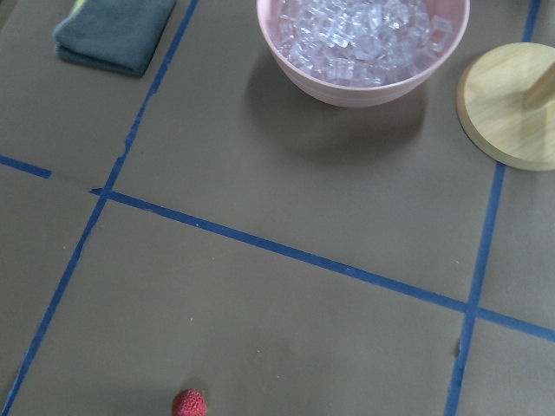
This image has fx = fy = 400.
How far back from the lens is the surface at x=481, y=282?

I'd estimate 39.2 cm.

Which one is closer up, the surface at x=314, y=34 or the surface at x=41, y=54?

The surface at x=314, y=34 is closer.

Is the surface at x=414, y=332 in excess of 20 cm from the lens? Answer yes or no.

Yes.

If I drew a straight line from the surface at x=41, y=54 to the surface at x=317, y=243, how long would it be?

approx 42.1 cm

